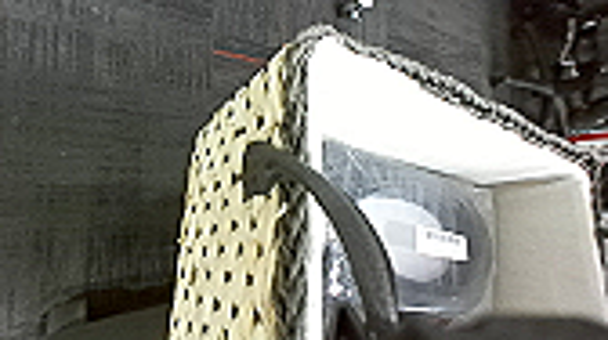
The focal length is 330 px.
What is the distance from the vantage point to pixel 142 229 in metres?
0.671

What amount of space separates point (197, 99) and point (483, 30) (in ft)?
4.612

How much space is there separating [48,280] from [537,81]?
6.403ft

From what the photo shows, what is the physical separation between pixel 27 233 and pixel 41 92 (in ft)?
0.841

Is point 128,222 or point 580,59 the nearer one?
point 128,222

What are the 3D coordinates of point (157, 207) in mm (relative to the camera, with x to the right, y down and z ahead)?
(-302, 62, 689)

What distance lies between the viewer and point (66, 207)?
23.68 inches

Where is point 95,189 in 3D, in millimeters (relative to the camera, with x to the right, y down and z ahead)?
(-397, 21, 629)

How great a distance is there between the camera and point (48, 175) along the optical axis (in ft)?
1.935

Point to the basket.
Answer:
[240,240]

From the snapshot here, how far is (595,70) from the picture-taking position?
3.856 feet

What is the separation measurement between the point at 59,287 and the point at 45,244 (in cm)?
8.4

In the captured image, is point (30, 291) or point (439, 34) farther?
point (439, 34)

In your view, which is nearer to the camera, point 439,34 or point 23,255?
point 23,255

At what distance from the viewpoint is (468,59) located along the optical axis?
1405 mm

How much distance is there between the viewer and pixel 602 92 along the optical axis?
114.5cm

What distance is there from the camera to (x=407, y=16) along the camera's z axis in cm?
118.9

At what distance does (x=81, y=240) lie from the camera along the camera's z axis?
61.2cm
